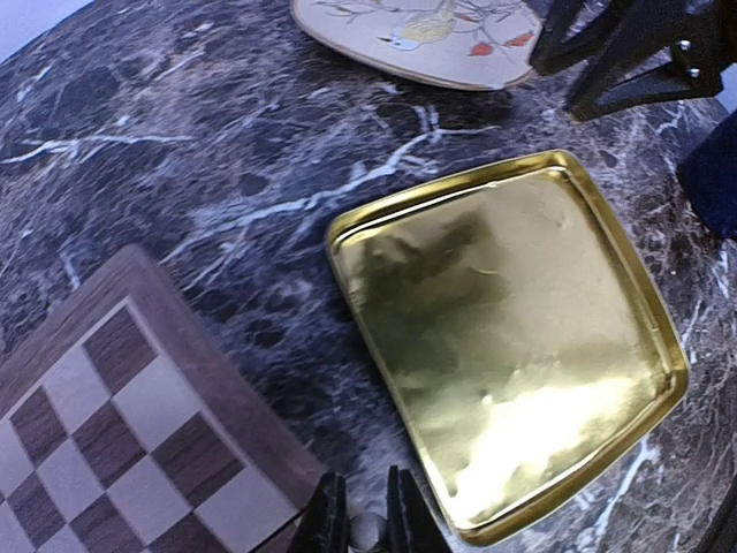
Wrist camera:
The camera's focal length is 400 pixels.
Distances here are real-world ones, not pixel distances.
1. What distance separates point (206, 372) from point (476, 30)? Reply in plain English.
I get 30.5 centimetres.
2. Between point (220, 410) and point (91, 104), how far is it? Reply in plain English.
Estimated: 24.6 centimetres.
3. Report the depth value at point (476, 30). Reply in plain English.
26.4 centimetres or so.
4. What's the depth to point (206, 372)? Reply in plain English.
Estimated at 15.2 centimetres.
